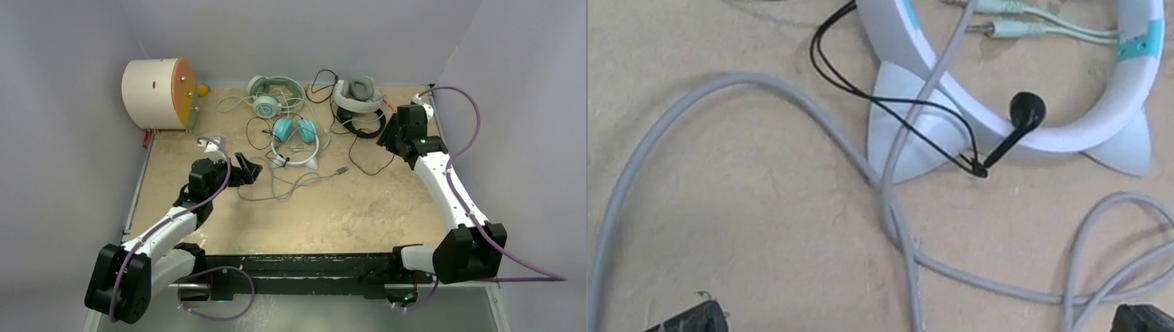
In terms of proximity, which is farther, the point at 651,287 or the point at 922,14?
the point at 922,14

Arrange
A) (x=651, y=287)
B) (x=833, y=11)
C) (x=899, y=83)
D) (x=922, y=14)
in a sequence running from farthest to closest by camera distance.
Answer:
(x=922, y=14) > (x=833, y=11) > (x=899, y=83) > (x=651, y=287)

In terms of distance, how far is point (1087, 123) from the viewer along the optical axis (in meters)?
0.314

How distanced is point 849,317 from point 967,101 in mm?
98

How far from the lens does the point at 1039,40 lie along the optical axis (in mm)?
353

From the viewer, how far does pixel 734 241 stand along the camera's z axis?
0.248m

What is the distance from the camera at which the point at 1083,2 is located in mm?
379

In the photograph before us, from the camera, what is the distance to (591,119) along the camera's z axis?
0.785 feet

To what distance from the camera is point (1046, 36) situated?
0.356 metres

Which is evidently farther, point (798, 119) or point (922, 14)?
point (922, 14)

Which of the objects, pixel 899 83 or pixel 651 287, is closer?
pixel 651 287

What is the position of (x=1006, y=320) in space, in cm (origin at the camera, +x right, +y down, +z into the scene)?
(5.6, 6.9, 29.0)

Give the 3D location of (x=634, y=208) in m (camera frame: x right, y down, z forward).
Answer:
(-0.082, 0.015, 0.236)

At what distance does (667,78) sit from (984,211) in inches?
5.61

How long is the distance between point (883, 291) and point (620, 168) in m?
0.105

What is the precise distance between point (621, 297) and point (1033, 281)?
173 mm

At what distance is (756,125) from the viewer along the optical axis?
0.265 m

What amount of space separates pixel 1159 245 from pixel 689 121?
0.809ft

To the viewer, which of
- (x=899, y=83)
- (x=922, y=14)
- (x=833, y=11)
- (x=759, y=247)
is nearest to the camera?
(x=759, y=247)

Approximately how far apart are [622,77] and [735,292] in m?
0.085

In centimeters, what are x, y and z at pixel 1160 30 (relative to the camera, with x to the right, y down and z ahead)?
(14.8, -7.2, 34.3)

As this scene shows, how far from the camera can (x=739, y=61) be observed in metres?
0.271

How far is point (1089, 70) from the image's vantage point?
1.196ft
